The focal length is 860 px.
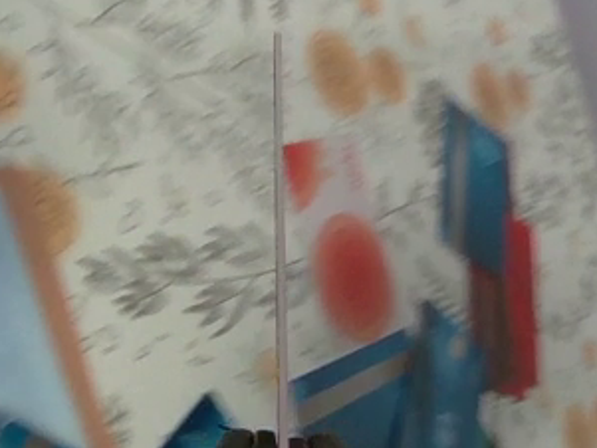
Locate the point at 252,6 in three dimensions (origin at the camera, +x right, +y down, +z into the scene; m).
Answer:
(-0.019, -0.088, 0.342)

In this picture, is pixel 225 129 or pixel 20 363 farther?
pixel 225 129

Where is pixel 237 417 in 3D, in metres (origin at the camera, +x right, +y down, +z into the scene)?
(-0.021, 0.064, 0.289)

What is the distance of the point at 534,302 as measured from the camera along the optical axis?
0.47 metres

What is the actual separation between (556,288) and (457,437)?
0.507ft

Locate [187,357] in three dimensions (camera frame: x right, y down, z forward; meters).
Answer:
(-0.036, 0.043, 0.278)

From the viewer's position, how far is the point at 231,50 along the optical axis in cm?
32.7

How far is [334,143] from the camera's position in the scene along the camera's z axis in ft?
1.19

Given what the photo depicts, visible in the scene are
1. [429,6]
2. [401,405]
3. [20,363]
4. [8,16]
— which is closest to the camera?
[20,363]

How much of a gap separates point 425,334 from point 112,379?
171mm

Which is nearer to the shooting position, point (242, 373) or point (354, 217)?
point (242, 373)

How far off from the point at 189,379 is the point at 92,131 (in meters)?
0.09

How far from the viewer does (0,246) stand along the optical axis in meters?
0.22

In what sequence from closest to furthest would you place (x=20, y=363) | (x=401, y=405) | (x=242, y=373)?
(x=20, y=363), (x=242, y=373), (x=401, y=405)

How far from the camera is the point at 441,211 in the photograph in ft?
1.38

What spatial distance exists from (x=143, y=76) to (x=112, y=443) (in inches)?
4.72

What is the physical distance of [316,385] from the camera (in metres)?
0.32

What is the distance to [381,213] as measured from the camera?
38.2cm

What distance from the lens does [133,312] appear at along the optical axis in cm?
26.5

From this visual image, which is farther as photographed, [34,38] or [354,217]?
[354,217]

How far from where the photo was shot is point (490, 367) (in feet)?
1.39

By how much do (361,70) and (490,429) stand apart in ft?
0.58

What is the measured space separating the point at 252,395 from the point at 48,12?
0.471ft
